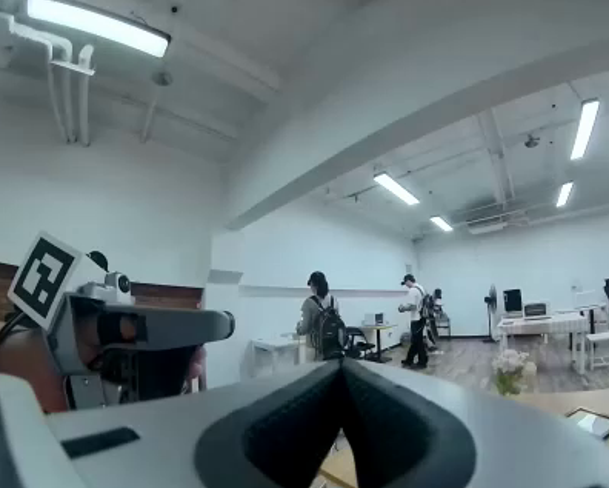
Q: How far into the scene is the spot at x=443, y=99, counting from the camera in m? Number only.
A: 0.86
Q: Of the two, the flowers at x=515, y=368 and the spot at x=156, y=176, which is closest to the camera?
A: flowers at x=515, y=368
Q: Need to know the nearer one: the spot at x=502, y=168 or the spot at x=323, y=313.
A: spot at x=323, y=313
